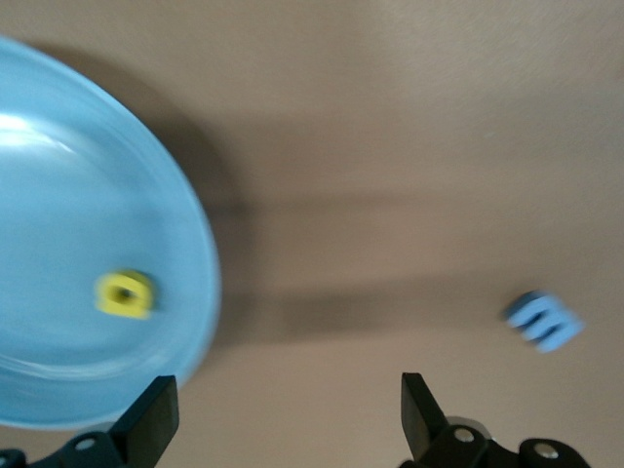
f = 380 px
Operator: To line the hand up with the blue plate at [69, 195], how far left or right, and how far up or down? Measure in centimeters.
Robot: Left: 11cm, up: 8cm.
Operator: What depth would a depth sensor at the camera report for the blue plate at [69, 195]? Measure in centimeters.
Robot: About 18cm.
